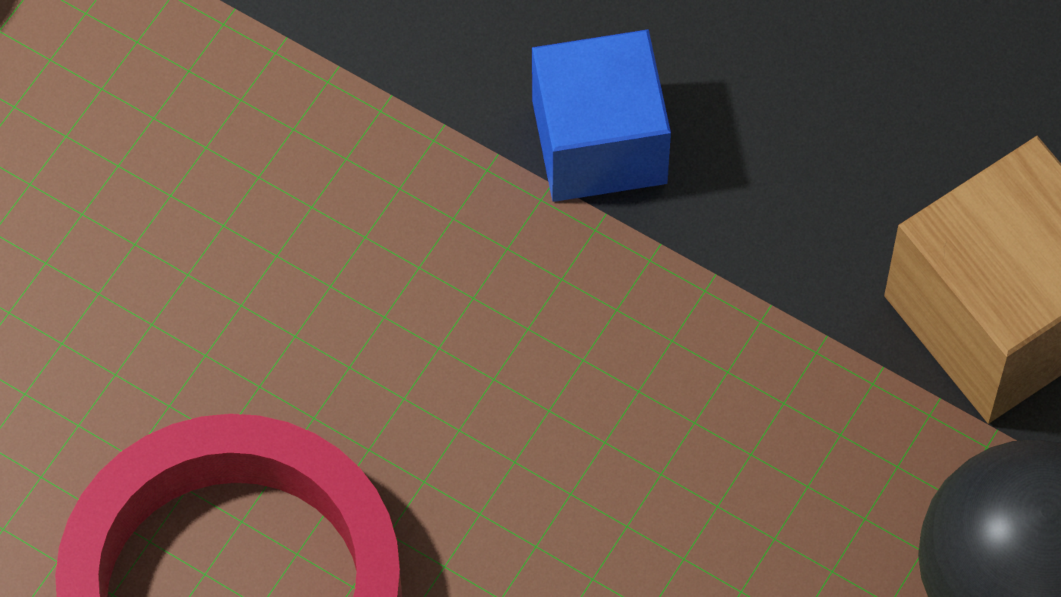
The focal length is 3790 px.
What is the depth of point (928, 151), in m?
1.200
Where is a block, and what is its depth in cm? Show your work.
Position in the image: (600, 115)
Edges: (589, 39), (613, 192)
Size in the image = √((613 - 589)² + (192 - 39)²) = 155 px
Real size ≈ 5.0 cm
Distance from the camera = focal length × real size / size in the image = 3790 × 5.0 / 155 = 122.3 cm
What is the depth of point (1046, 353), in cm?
113.6
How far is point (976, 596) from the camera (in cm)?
108.1
